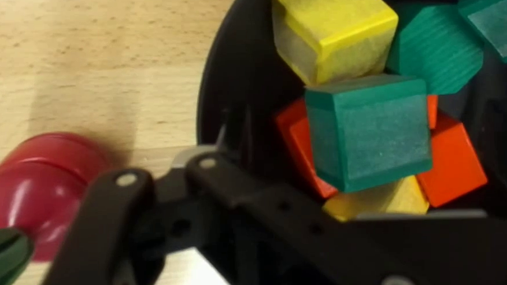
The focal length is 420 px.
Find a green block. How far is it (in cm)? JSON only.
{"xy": [385, 140], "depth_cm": 15.7}
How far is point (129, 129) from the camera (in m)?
0.220
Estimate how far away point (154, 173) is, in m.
0.226
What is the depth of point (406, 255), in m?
0.083
